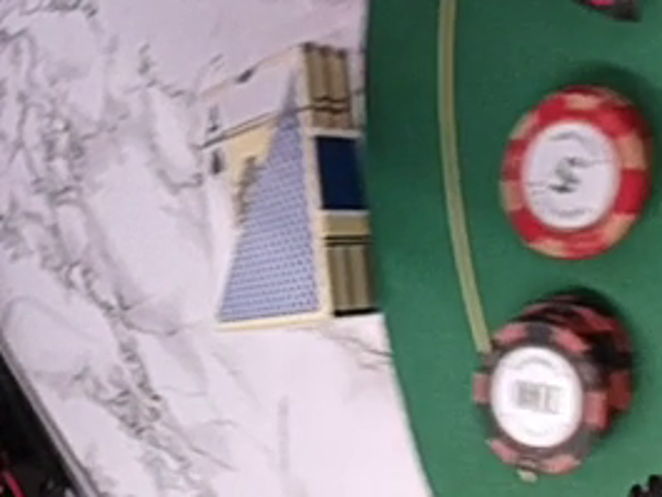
**How far is the spot at pixel 141,63 from where the picture was taken in cm?**
39.6 cm.

**What distance is the spot at pixel 448,236 from the camera at in cm?**
Its depth is about 25.4 cm.

**How far from the camera would you say the spot at pixel 168,433 is in cm?**
37.7 cm or so.

